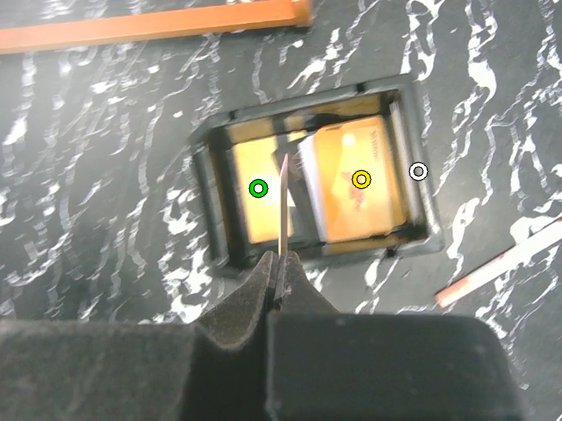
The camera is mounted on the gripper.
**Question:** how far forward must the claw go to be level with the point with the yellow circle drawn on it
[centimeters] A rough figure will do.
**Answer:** 14 cm

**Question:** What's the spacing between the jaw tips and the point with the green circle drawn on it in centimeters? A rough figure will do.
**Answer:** 18 cm

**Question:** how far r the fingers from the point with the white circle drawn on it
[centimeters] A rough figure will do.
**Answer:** 16 cm

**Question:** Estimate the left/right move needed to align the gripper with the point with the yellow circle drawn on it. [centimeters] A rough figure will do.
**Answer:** right by 6 cm

